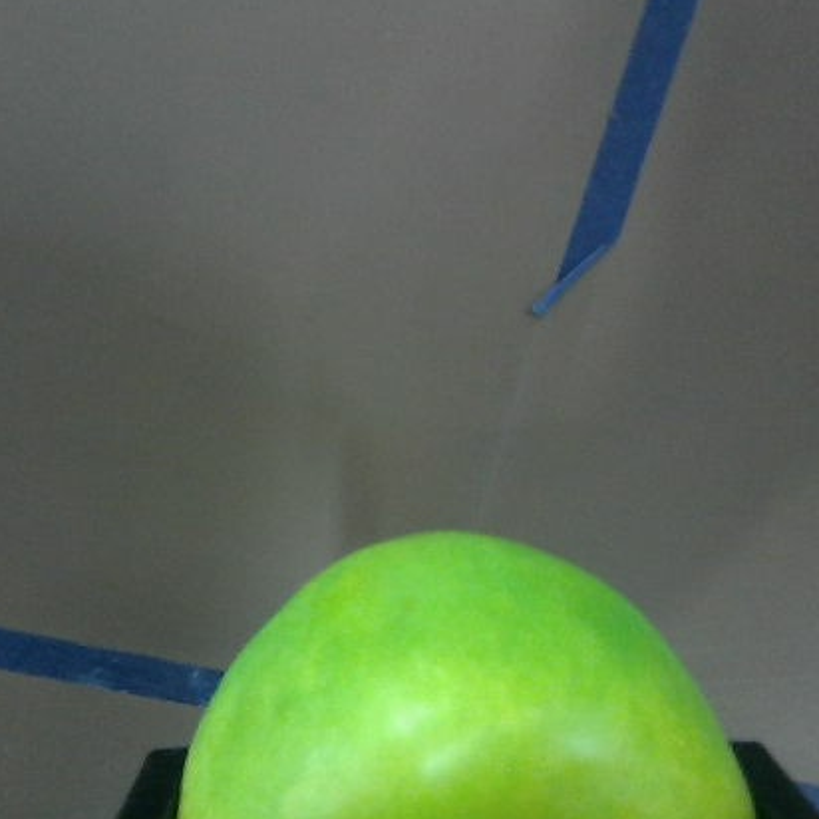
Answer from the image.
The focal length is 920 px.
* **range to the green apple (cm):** 12.4
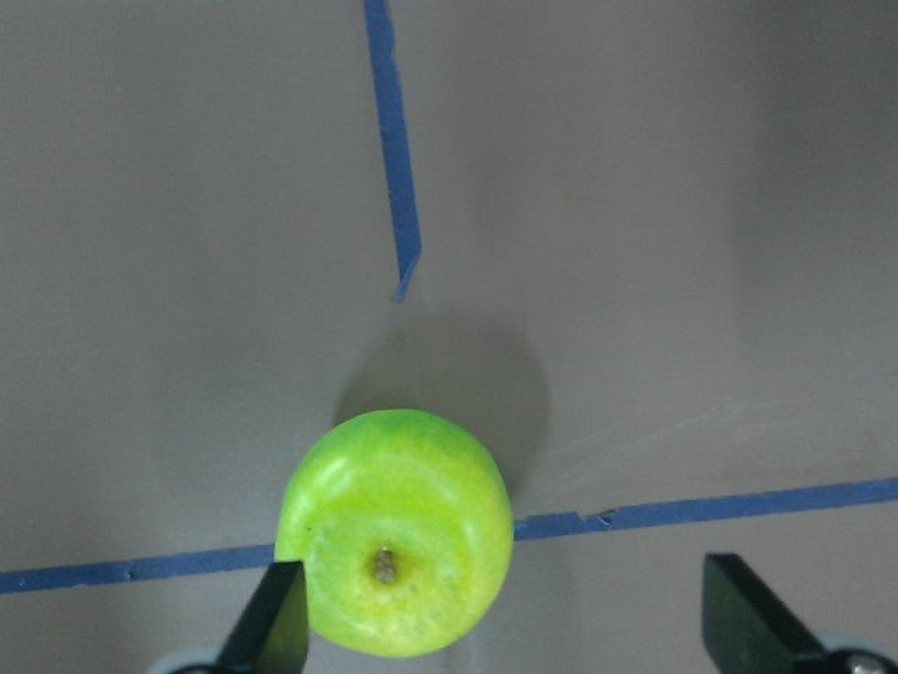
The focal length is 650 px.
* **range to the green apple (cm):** 20.6
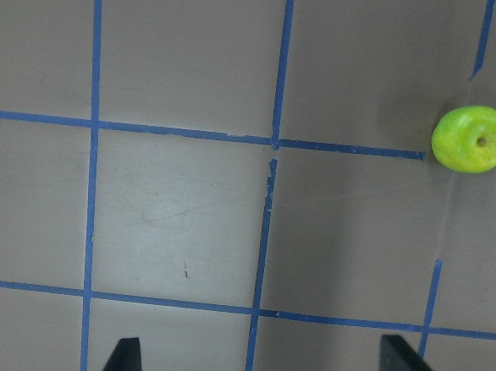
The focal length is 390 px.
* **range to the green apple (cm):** 44.9
